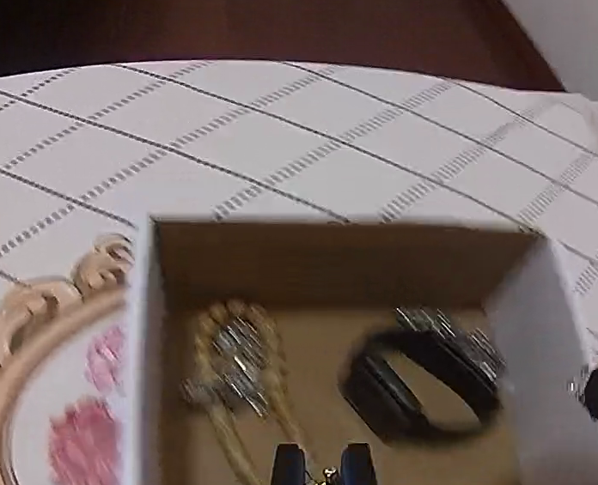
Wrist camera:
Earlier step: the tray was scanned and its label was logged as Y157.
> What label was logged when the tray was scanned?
The tray's label was logged as Y157.
> Compare the spot at pixel (267, 124) with the white box at pixel (549, 391): which one is closer to the camera?
the white box at pixel (549, 391)
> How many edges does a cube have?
Twelve edges
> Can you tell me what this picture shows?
A gripper reaches over an open box holding jewellery and a dark band, set on a light tablecloth with a floral and diamond-line pattern.
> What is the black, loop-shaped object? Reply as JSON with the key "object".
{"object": "wristband"}
> The spot at pixel (588, 319) — depth? (in cm)
28.6 centimetres
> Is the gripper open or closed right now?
Partly open
> I'm trying to figure out if the spot at pixel (109, 281) or the spot at pixel (168, 257) is closer to the camera. Which?
the spot at pixel (168, 257)
